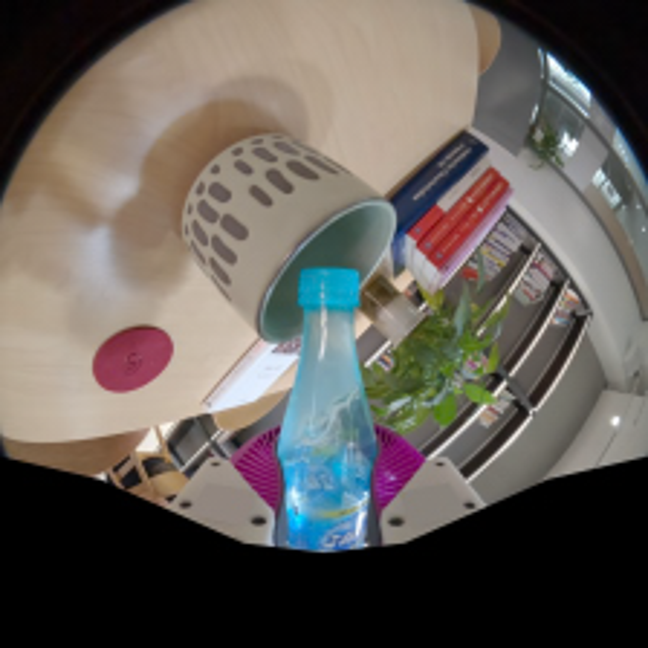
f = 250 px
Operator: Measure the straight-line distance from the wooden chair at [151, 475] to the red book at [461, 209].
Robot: 181.8 cm.
